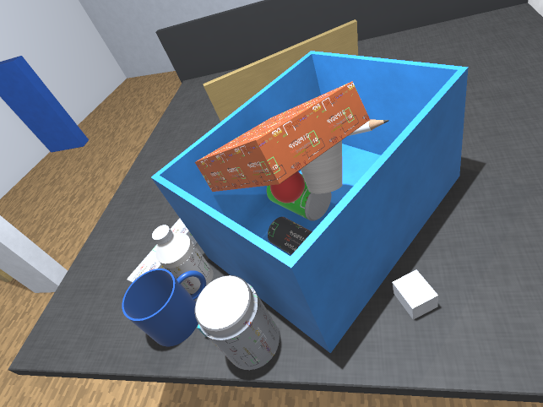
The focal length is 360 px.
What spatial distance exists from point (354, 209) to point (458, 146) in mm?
306

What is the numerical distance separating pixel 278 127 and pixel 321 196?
0.28 m

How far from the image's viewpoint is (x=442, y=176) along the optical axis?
59.1cm

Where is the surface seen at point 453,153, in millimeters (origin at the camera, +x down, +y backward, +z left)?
(-84, -590, -302)

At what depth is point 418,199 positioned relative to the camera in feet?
1.81

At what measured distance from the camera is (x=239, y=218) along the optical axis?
2.337ft

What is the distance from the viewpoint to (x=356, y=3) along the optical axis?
107.2 centimetres

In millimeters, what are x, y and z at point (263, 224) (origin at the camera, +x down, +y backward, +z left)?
(41, -720, 17)

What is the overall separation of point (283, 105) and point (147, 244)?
1.361 feet

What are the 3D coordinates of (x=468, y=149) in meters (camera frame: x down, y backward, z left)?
(-0.106, -0.696, -0.387)

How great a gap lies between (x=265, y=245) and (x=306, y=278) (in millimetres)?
58

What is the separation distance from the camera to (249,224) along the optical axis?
2.397ft

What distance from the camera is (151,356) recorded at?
597 millimetres

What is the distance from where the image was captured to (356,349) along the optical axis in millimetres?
510

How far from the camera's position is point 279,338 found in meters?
0.55

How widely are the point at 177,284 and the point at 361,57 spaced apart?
0.49 meters

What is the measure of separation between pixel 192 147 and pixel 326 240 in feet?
0.97

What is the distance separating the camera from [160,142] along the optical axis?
3.538ft
